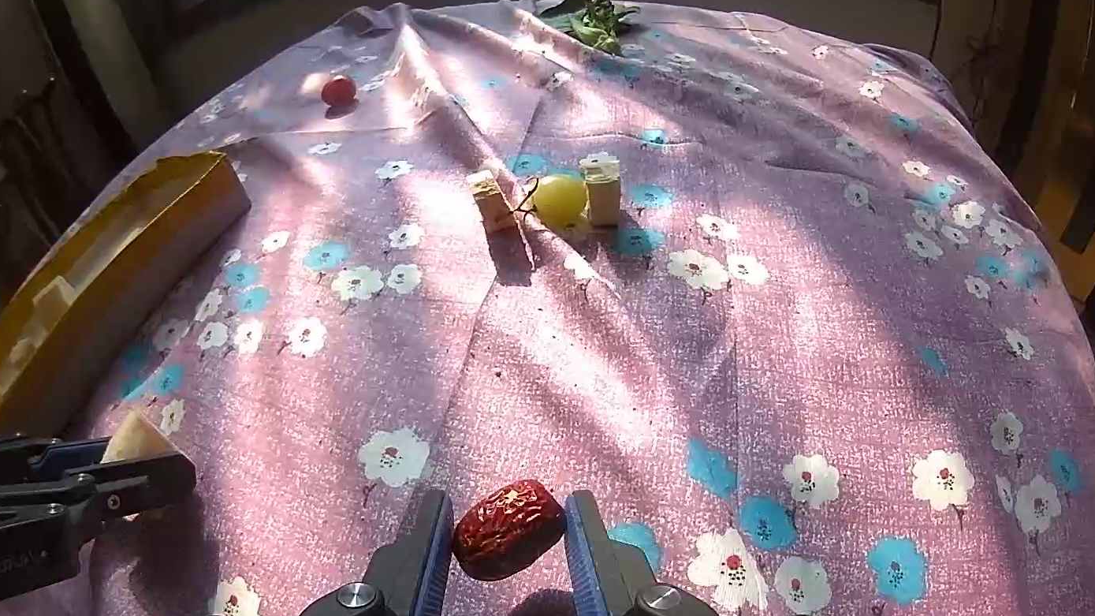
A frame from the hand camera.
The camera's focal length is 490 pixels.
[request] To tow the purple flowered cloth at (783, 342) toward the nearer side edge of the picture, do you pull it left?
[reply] No
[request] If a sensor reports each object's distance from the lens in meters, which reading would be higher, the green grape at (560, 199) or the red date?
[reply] The green grape
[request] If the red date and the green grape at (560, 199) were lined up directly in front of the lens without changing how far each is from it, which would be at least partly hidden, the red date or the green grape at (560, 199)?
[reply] The green grape
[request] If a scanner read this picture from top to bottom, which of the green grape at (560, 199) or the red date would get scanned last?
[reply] The red date
